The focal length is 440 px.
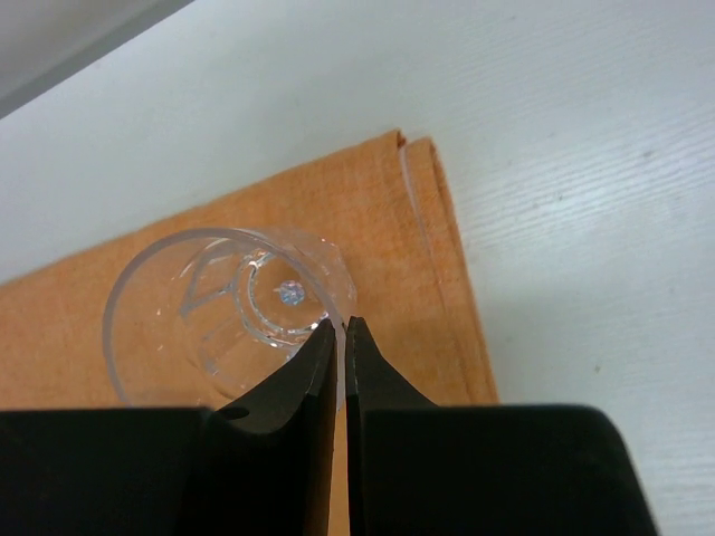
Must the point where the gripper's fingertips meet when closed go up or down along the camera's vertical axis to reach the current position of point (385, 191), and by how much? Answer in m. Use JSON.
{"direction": "up", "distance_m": 0.065}

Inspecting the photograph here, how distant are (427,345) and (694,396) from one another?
0.137 meters

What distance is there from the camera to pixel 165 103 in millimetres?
336

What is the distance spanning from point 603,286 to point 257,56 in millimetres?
269

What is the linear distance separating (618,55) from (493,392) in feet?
0.642

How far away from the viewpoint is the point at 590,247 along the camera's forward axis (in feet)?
0.782

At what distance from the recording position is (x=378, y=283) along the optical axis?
0.865 ft

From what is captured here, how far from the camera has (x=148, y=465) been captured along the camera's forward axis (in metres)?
0.031

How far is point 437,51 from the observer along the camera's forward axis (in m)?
0.267

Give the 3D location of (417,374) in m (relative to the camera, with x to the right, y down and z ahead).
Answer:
(0.034, 0.061, 0.260)

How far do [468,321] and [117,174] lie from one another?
295 mm

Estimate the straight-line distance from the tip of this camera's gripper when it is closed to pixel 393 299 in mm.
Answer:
116

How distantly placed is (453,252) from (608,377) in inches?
4.20

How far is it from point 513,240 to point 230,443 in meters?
0.237

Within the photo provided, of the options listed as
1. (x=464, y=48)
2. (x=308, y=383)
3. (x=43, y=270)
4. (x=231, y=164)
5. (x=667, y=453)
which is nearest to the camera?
(x=308, y=383)

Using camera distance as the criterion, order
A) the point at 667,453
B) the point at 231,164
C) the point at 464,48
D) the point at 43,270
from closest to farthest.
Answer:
the point at 667,453, the point at 464,48, the point at 231,164, the point at 43,270

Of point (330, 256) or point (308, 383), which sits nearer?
point (308, 383)

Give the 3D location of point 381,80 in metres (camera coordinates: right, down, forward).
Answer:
(0.014, -0.120, 0.278)

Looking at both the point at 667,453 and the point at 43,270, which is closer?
the point at 667,453

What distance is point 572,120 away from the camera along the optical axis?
0.241 metres

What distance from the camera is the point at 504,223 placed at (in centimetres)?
25.3

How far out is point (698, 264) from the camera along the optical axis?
222 mm

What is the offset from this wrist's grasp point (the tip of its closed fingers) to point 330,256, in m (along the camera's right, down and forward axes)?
(-0.013, -0.028, 0.117)

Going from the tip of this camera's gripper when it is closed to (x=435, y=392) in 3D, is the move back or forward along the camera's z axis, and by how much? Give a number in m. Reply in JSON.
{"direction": "forward", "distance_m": 0.107}

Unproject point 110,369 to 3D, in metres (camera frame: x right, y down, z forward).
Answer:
(-0.192, 0.075, 0.336)

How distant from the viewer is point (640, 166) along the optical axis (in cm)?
23.1

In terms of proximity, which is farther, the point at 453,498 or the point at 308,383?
the point at 308,383
